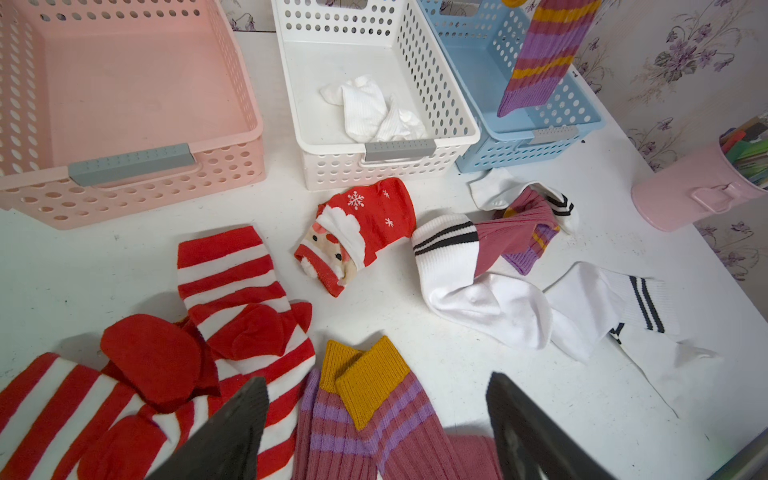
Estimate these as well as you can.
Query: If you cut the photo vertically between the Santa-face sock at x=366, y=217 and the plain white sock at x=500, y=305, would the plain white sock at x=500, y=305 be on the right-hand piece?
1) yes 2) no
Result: 1)
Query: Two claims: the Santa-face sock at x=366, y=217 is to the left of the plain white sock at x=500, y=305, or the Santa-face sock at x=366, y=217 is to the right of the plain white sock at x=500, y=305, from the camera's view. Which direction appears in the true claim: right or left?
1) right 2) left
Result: 2)
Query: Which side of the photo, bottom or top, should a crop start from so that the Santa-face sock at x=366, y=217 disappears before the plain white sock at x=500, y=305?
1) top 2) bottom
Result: 1)
